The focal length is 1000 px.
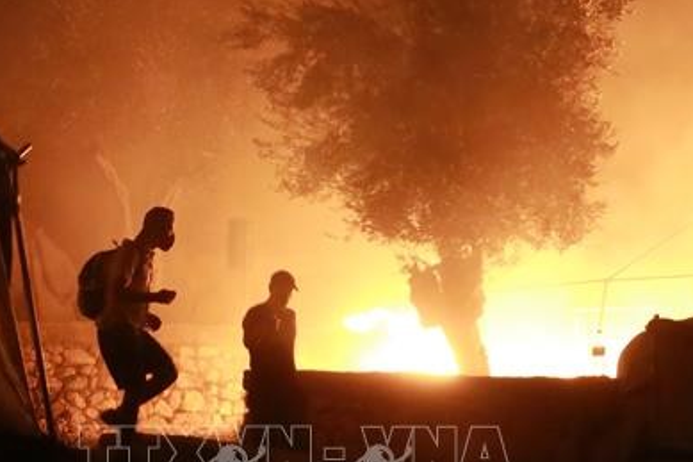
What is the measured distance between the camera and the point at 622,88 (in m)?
28.0

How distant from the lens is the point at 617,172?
2806 centimetres

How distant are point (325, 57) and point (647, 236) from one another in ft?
37.1

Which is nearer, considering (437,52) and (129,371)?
(129,371)

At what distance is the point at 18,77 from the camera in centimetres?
2805

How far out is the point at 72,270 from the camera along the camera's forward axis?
27.5m

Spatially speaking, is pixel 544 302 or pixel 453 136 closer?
pixel 453 136

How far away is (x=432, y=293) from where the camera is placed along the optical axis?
67.9ft

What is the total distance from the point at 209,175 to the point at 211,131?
1413mm

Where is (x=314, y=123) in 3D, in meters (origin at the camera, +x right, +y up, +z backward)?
(-0.69, 2.29, -21.32)

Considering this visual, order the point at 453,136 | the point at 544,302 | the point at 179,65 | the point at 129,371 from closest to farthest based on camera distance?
1. the point at 129,371
2. the point at 453,136
3. the point at 544,302
4. the point at 179,65

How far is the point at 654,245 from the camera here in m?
26.7

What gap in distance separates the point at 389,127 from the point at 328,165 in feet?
5.08

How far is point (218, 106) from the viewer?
29.6 meters

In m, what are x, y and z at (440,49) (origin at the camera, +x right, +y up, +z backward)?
(1.85, 3.58, -19.71)

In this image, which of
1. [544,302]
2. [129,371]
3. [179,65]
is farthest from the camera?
[179,65]

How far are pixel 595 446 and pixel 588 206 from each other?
467 inches

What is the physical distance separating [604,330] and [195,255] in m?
13.3

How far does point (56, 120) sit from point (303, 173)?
10.5 metres

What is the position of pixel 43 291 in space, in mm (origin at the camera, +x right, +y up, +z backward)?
(-8121, -1626, -26418)

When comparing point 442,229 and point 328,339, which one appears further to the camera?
point 328,339

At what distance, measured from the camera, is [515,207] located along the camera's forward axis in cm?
1984

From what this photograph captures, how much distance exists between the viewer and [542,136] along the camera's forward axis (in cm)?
1971
